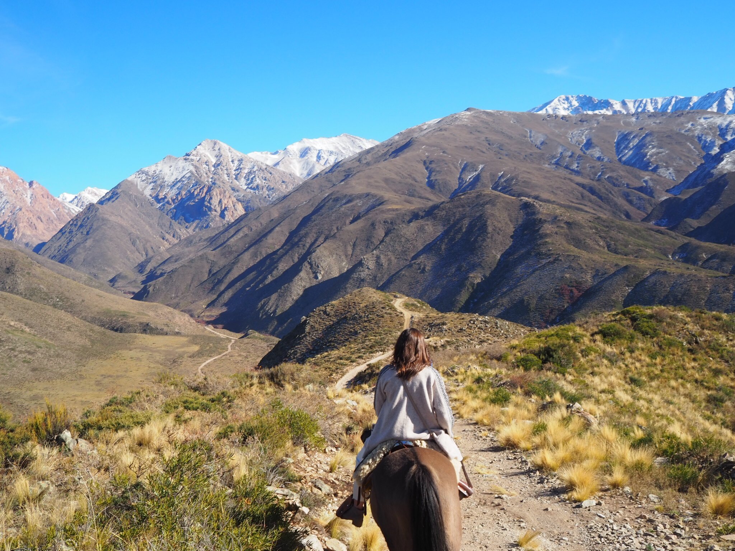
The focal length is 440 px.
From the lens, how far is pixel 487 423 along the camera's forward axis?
1154cm

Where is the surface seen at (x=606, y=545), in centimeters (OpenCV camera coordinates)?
(308, 348, 561)

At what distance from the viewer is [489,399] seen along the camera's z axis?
13.7 m

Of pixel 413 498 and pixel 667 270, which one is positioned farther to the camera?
pixel 667 270

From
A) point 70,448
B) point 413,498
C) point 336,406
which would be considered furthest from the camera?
point 336,406

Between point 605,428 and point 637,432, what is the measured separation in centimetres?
84

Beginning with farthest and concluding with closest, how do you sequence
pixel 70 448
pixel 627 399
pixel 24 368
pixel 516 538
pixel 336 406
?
pixel 24 368 > pixel 627 399 > pixel 336 406 > pixel 70 448 > pixel 516 538

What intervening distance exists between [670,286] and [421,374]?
83227 millimetres

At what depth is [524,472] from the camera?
8.20 m

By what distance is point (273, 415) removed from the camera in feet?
28.0

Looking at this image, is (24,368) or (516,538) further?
(24,368)

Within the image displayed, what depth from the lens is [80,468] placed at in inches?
245

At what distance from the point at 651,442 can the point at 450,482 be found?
7.04 metres

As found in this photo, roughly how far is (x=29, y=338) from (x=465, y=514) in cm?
9068

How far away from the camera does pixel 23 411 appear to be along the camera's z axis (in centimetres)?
4594

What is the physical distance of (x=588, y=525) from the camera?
20.1 feet

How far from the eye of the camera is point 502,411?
39.7ft

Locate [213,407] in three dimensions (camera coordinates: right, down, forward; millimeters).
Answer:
(-4003, 3435, 11312)

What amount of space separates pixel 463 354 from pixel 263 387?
11.0m

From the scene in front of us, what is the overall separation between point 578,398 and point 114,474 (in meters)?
13.1

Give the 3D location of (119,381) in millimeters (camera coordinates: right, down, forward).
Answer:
(-38723, 16515, 68062)

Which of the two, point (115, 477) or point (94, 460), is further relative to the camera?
point (94, 460)

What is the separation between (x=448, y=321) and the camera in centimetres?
3597
